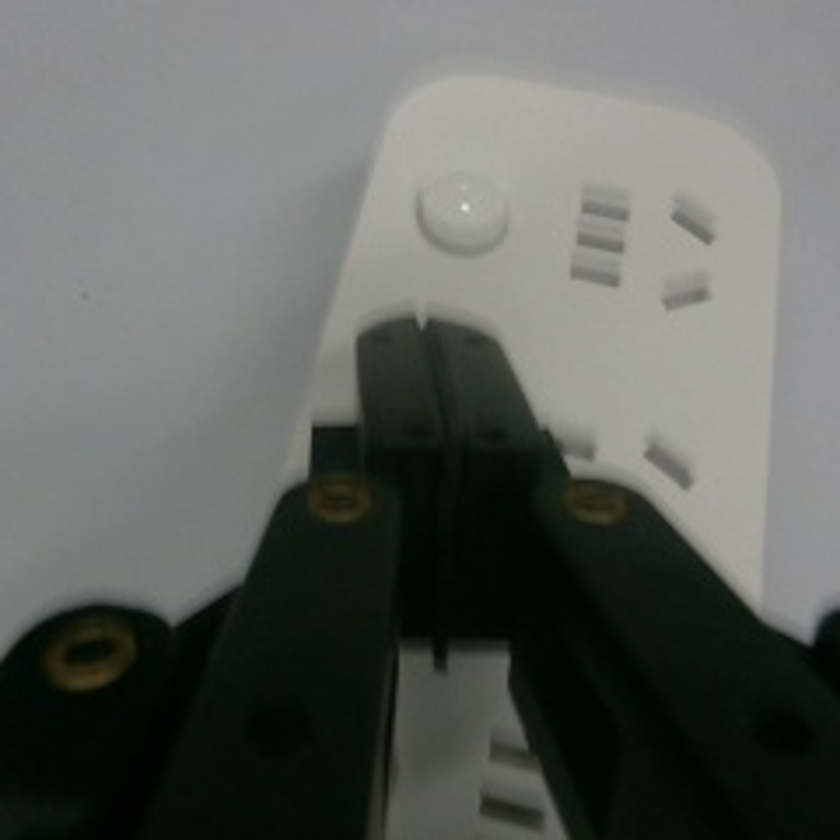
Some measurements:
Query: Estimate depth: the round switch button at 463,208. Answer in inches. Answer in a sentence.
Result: The z-distance from the camera to the round switch button at 463,208 is 5.0 inches.
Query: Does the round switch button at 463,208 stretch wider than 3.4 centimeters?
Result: no
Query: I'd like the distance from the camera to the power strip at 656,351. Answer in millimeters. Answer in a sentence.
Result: The power strip at 656,351 lies at roughly 117 millimeters from the camera.
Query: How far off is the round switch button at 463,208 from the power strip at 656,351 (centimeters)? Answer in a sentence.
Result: The distance separating the power strip at 656,351 and the round switch button at 463,208 is roughly 3.9 centimeters.
